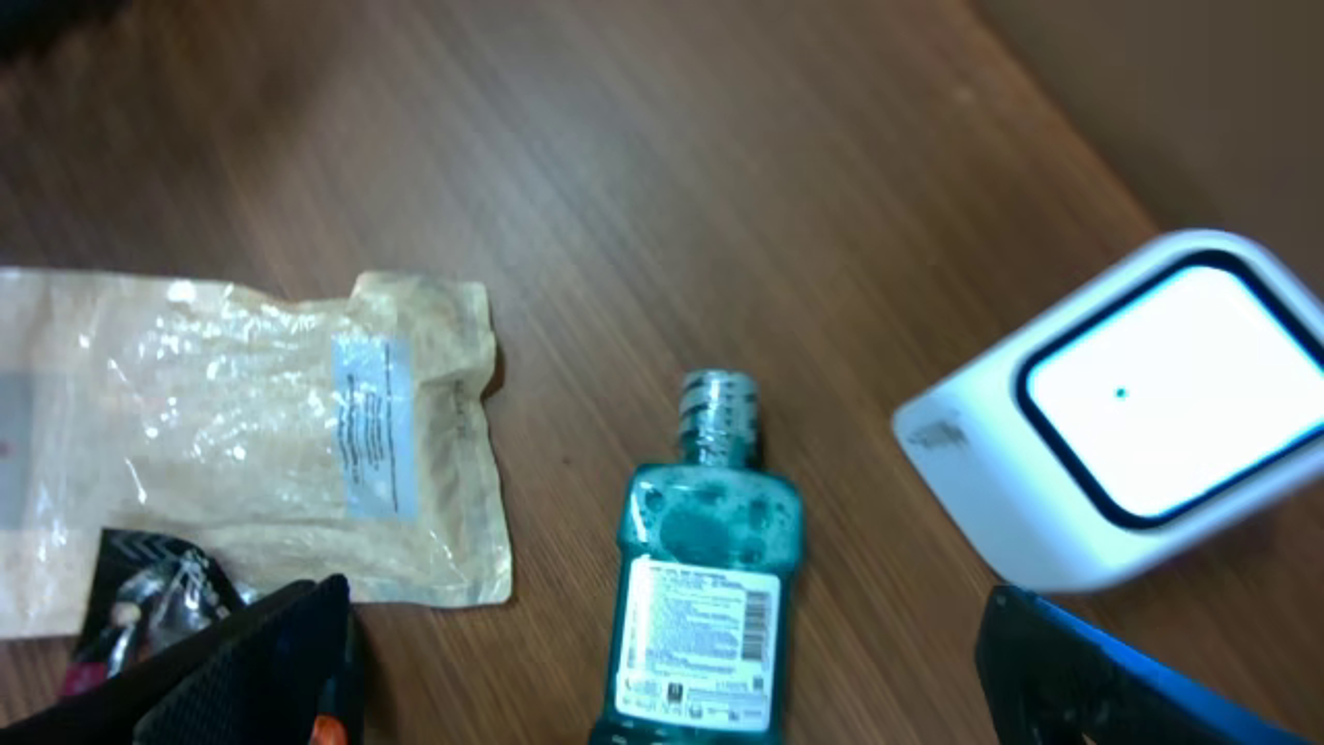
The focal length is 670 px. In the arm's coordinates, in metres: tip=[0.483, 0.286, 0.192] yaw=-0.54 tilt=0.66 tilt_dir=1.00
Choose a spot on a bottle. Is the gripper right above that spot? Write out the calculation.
Bottle: pixel (710, 537)
Spot straight below the gripper: (647, 563)
Error right in the picture ≈ 0.023 m
Error up in the picture ≈ 0.009 m
Picture right, in the arm's axes = (cos(yaw), sin(yaw)) = (cos(-0.54), sin(-0.54)) = (0.858, -0.514)
Picture up, in the arm's axes = (-sin(yaw), cos(yaw)) = (0.514, 0.858)
Move = error right · picture right + error up · picture up = 0.023 · (0.858, -0.514) + 0.009 · (0.514, 0.858) = (0.024, -0.004) m
Goal = tip + move = (0.483, 0.286) + (0.024, -0.004) = (0.507, 0.282) m
Distance to move = √(0.024² + (-0.004)²) = 0.024 m
Lined up (within 0.02 m)? 0.024 ≥ 0.02, so no
